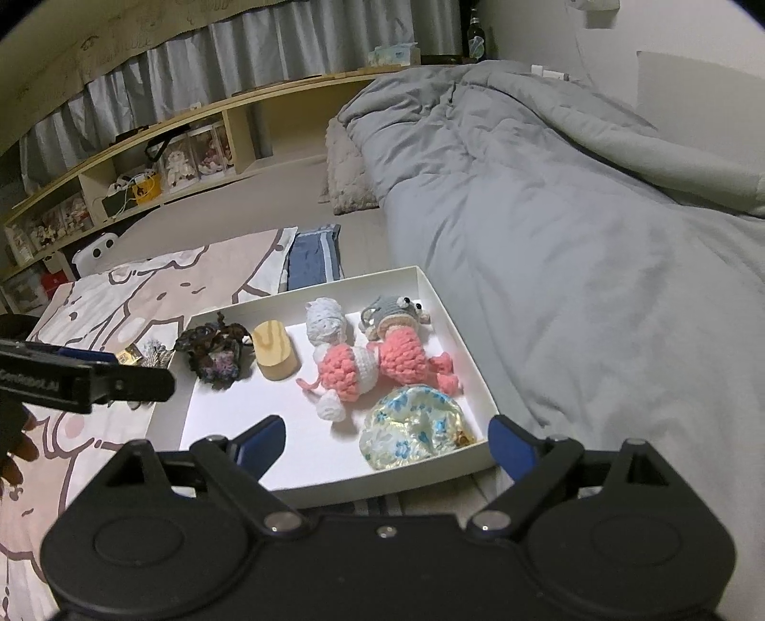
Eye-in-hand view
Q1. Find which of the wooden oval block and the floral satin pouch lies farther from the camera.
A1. the wooden oval block

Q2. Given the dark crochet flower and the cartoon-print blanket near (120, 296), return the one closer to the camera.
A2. the dark crochet flower

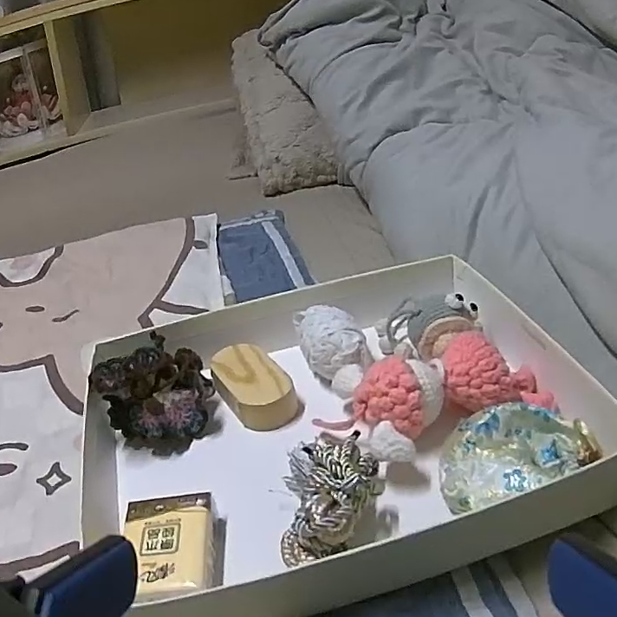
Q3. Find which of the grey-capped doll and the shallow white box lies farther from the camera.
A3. the grey-capped doll

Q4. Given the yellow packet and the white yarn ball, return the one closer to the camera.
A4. the yellow packet

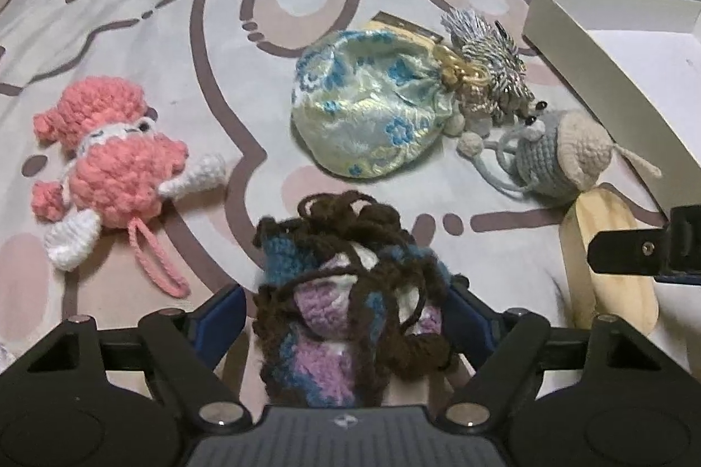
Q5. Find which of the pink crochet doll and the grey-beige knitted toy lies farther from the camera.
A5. the grey-beige knitted toy

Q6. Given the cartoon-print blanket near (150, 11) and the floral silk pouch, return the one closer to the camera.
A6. the floral silk pouch

